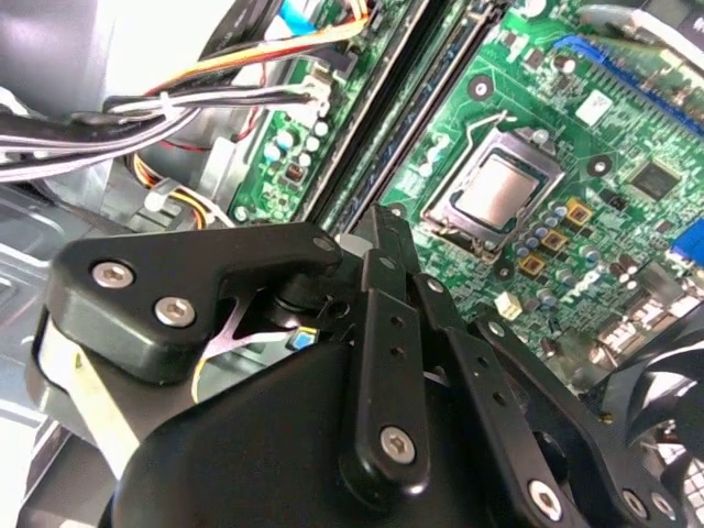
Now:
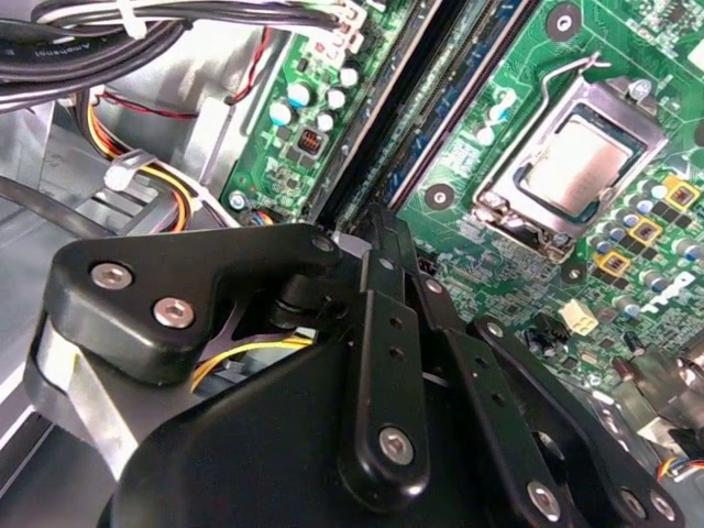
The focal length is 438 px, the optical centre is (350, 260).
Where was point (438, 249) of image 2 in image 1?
hidden
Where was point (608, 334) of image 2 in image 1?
[536, 319]
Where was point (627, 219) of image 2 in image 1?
[539, 231]
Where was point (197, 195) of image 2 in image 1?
[210, 211]
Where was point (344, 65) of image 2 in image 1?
[318, 120]
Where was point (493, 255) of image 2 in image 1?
[439, 257]
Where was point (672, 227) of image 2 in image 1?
[578, 236]
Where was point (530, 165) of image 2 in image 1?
[462, 191]
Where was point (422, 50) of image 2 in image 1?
[377, 107]
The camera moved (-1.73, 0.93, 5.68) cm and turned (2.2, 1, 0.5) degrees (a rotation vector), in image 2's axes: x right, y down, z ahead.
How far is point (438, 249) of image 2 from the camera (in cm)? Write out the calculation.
Same point in image 1: hidden, so can't triangulate
Depth ≈ 19.6 cm
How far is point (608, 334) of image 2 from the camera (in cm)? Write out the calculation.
Same point in image 1: (536, 319)
Lens distortion: small
Without the rotation = (536, 319) rotated by (-2.2, -1, -0.5) degrees = (529, 334)
Disparity in x = 529 − 608 = -79 px
Pixels from centre = 529 − 350 = 179 px
Depth = (focal length × move right − pixels from centre × move ahead) / disparity = (438 × (-1.73) − 179 × 5.68) / (-79) = (-757.74 − 1016.72) / (-79) = -1774.46 / (-79) = 22.5 cm
